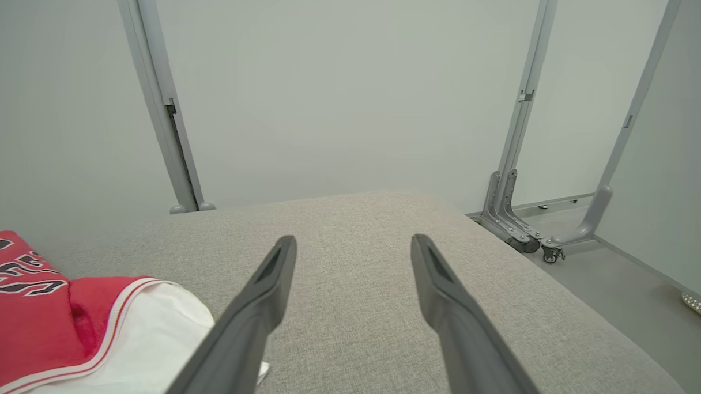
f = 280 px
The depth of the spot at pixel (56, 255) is 32.8 cm.
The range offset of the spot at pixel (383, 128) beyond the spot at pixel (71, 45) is 28.4 cm.
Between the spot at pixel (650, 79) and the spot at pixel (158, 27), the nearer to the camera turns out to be the spot at pixel (158, 27).
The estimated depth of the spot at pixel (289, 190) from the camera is 83.0 cm.
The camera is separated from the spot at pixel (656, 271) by 74.7 cm.
